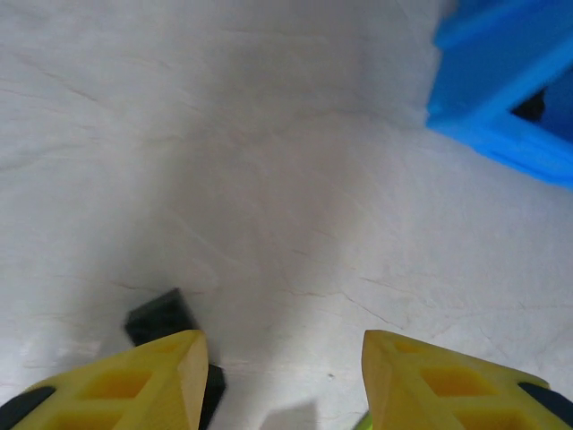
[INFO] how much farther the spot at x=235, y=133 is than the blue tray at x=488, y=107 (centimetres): 3.3
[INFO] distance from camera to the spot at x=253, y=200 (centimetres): 21.1
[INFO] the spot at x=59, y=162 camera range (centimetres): 18.0
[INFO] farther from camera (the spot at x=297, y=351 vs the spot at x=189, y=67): spot at x=297, y=351
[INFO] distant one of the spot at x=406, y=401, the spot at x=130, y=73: spot at x=130, y=73
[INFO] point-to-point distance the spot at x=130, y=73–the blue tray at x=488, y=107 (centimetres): 18.3
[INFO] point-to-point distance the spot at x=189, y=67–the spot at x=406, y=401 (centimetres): 18.7
